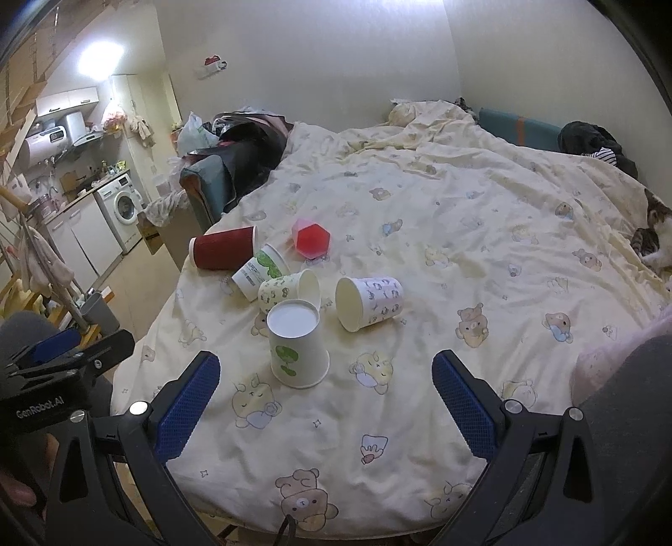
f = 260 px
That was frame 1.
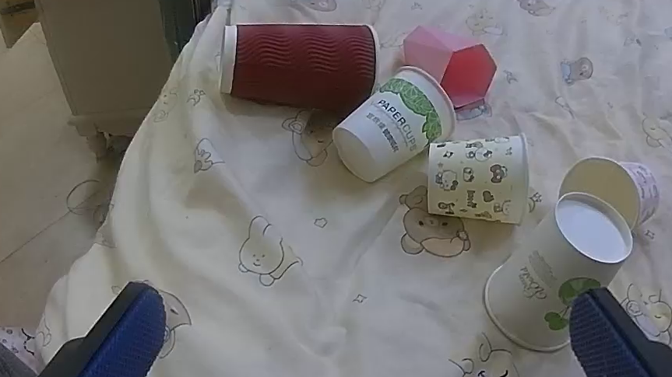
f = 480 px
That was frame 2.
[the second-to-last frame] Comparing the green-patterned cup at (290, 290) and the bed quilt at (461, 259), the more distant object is the bed quilt.
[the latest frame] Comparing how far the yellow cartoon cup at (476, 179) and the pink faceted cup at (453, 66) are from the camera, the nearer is the yellow cartoon cup.
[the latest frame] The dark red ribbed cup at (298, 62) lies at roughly 15.1 inches from the camera.
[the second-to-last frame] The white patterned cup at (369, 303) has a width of 2.3 inches.
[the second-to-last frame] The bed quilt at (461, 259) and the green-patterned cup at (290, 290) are 11.3 inches apart.
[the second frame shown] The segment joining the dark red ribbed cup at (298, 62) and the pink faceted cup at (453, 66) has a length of 6.0 inches.
